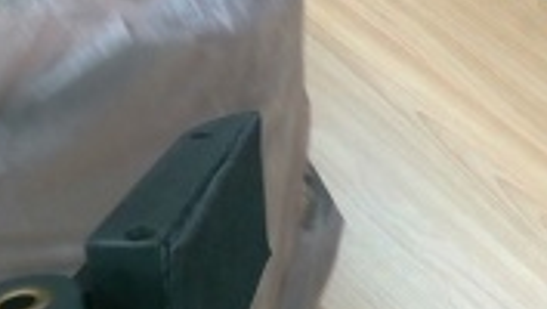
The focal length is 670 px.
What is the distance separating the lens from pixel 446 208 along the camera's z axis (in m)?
0.428

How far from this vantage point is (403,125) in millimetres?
469

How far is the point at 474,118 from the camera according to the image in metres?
0.468

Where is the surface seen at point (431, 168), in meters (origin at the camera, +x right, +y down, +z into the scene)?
(0.107, 0.010, 0.446)

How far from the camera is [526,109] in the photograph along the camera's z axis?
470 mm

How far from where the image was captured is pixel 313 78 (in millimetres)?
499

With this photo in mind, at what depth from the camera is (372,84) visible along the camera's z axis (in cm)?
49.2

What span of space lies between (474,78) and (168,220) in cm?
45.1

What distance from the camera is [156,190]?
0.271 feet

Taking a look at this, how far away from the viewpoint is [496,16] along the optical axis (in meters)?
0.528

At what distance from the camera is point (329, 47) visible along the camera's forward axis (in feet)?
1.697

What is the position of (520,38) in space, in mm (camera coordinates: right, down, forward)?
(199, -93, 512)

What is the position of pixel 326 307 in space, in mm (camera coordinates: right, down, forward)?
(32, 88, 397)

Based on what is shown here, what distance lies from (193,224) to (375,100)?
0.419 m
